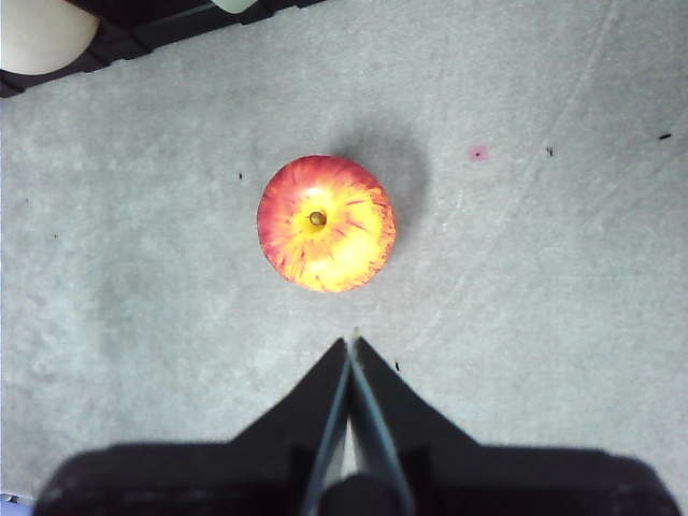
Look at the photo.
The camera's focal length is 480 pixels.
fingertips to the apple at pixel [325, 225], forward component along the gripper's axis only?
0.123 m
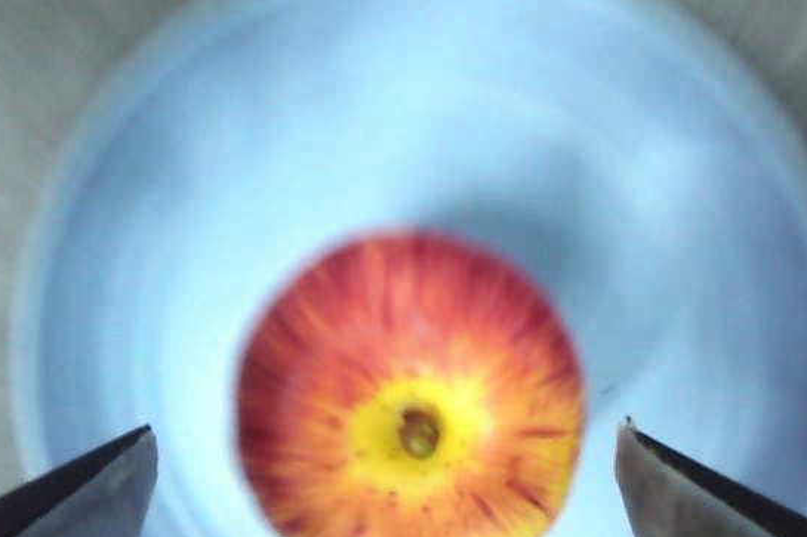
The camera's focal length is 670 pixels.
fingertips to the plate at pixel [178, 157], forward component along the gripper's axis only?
0.079 m
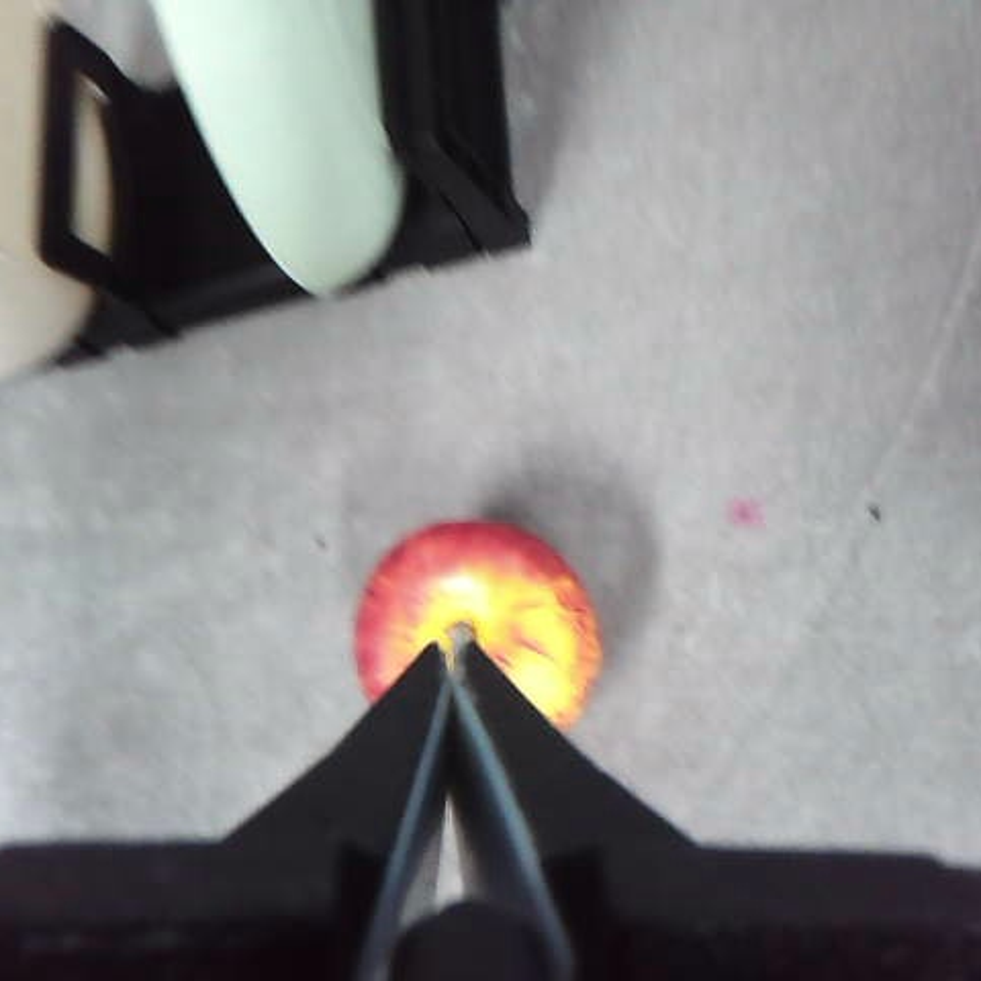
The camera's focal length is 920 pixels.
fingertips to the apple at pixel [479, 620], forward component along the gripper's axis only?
0.118 m
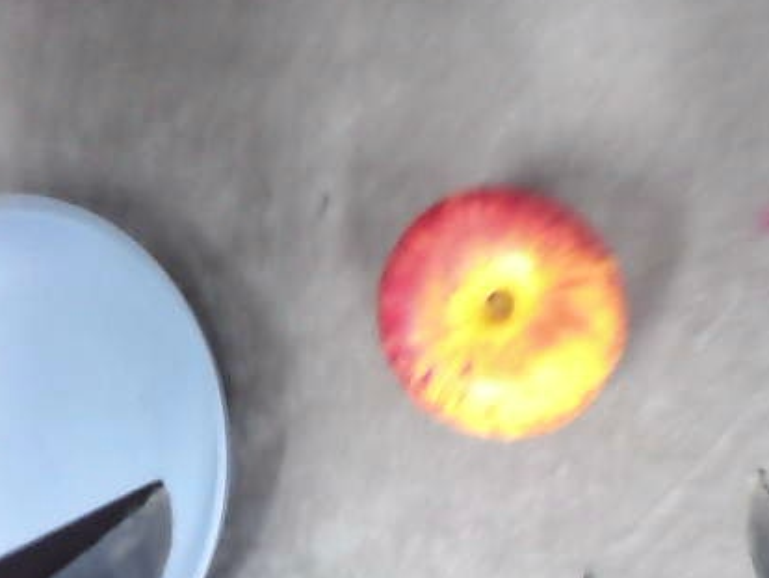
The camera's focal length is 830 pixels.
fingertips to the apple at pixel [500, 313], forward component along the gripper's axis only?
0.105 m
